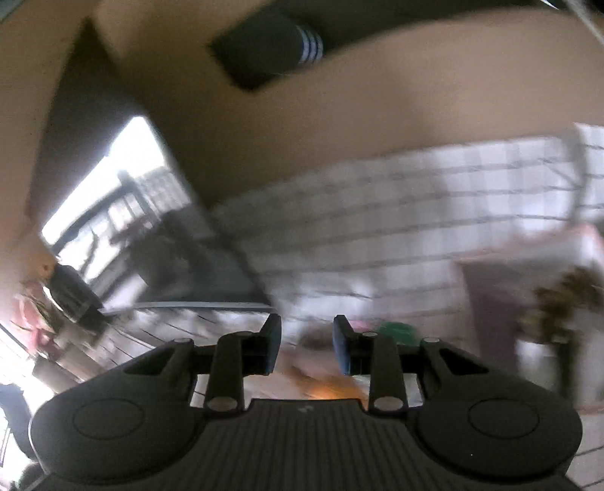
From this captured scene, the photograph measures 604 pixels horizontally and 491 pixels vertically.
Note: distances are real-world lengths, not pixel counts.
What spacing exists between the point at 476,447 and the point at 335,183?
336 millimetres

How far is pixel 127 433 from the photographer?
0.041m

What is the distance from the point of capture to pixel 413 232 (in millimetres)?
314

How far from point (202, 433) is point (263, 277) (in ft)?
1.345

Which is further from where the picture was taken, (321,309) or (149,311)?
(149,311)

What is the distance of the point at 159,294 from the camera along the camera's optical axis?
1.433 feet

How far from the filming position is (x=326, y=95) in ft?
0.876

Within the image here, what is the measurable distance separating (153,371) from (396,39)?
294 millimetres

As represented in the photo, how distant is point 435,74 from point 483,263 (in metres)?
0.200

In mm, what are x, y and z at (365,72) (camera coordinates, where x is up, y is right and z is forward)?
(179, 59, 234)

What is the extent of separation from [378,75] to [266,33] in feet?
0.403

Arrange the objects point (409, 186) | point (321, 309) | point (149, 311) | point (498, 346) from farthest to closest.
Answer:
point (149, 311) > point (321, 309) > point (409, 186) > point (498, 346)

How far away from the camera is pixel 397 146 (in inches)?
11.07

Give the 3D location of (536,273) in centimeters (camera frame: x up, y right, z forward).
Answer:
(-2.0, 24.6, 22.7)

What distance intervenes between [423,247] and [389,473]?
301mm

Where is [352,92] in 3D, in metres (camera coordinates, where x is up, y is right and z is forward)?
(0.165, 0.049, 0.255)

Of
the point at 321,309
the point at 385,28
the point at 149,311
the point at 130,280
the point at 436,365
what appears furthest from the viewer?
the point at 149,311

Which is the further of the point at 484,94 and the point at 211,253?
the point at 211,253

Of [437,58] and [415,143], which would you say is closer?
[437,58]

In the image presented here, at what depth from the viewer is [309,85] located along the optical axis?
0.865ft

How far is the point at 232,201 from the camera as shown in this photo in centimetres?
43.1

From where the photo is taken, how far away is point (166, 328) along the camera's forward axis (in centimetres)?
53.4

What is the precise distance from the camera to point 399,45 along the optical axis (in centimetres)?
20.1
